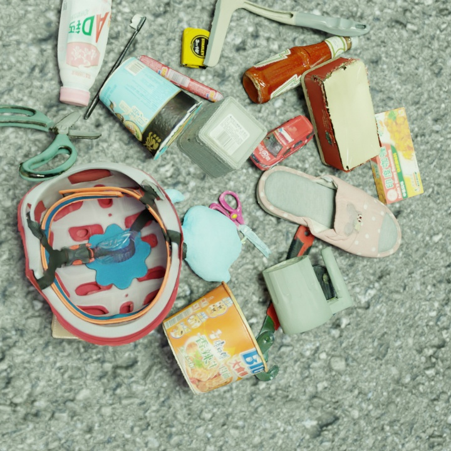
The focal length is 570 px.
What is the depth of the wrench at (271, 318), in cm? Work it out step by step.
Edges: (302, 226), (260, 380)
True span parallel to the image plane ≈ 26.5 cm
Apparent span = √((302 − 260)² + (380 − 226)²) = 160 px
Distance = focal length × true span / apparent span = 570 × 26.5 / 160 = 94.4 cm
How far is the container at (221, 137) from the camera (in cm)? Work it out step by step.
Edges: (244, 107), (194, 163)
True span parallel to the image plane ≈ 11.2 cm
Apparent span = √((244 − 194)² + (163 − 107)²) = 75 px
Distance = focal length × true span / apparent span = 570 × 11.2 / 75 = 85.1 cm
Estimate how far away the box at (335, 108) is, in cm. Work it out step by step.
Edges: (329, 60), (355, 167)
True span parallel to the image plane ≈ 17.6 cm
Apparent span = √((355 − 329)² + (167 − 60)²) = 110 px
Distance = focal length × true span / apparent span = 570 × 17.6 / 110 = 91.2 cm
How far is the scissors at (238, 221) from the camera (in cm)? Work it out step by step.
Edges: (218, 198), (270, 252)
True span parallel to the image plane ≈ 12.2 cm
Apparent span = √((270 − 218)² + (252 − 198)²) = 75 px
Distance = focal length × true span / apparent span = 570 × 12.2 / 75 = 92.7 cm
